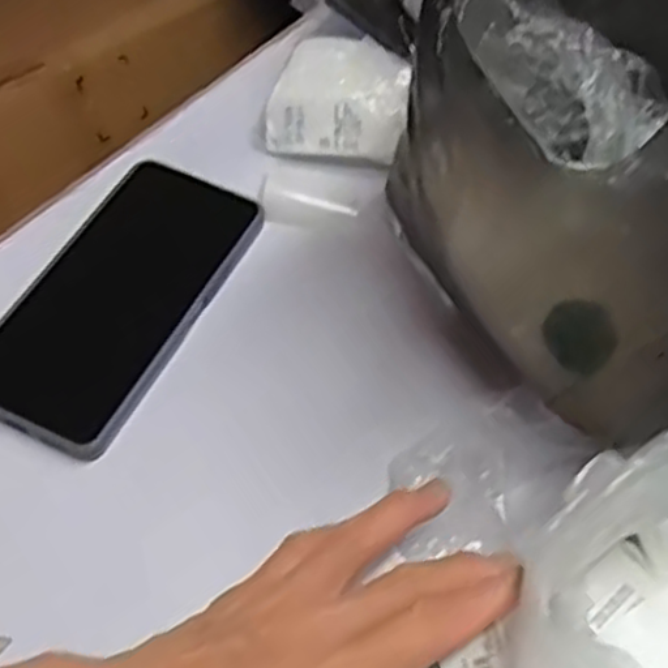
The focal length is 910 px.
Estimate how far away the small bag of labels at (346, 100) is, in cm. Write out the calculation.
Edges: (266, 106), (407, 106)
Real size ≈ 8.0 cm
Size in pixels = 407 − 266 = 141 px
Depth = focal length × real size / size in pixels = 910 × 8.0 / 141 = 51.6 cm
